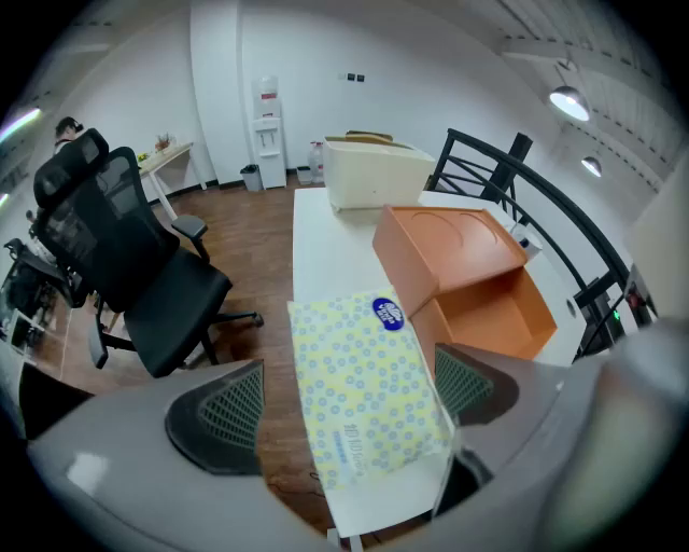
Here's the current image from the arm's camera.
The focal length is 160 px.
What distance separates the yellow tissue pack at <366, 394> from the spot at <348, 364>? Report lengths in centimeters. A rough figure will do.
4 cm
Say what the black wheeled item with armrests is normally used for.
sitting on
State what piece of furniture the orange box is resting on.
a white table
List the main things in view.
office chair, white table, yellow patterned package, orange box, cream box, water dispenser, trash bin, black railing, hanging lamps
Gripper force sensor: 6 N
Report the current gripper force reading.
6 N
